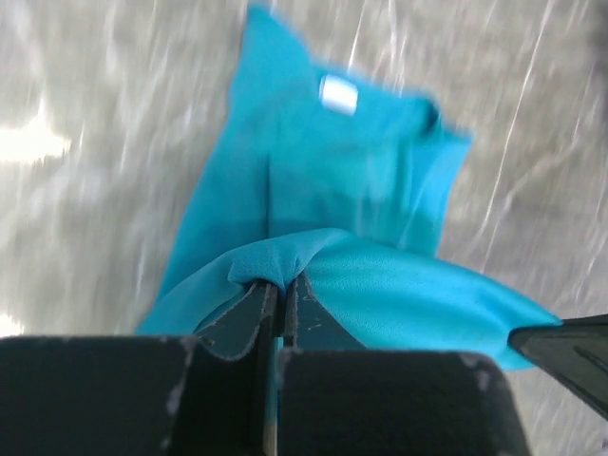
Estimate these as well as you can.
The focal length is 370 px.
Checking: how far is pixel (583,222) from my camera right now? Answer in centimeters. about 46.2 centimeters
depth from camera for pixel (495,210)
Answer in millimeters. about 364 millimeters
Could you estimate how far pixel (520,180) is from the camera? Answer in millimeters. about 378 millimeters
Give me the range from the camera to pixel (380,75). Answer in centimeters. about 27.0 centimeters
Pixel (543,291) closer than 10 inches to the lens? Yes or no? no
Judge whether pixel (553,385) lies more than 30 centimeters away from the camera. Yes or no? yes
